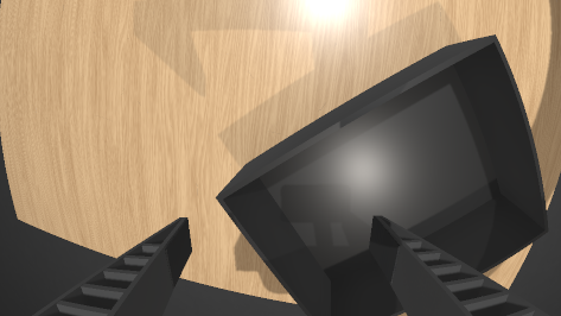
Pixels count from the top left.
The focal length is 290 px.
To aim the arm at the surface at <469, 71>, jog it 16.1 cm right and 9.6 cm up.
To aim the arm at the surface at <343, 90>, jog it 6.0 cm right and 7.0 cm up.
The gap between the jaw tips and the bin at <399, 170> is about 17.7 cm.
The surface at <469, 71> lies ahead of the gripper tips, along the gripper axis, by 9.2 cm.
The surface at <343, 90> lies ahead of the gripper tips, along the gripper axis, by 14.1 cm.
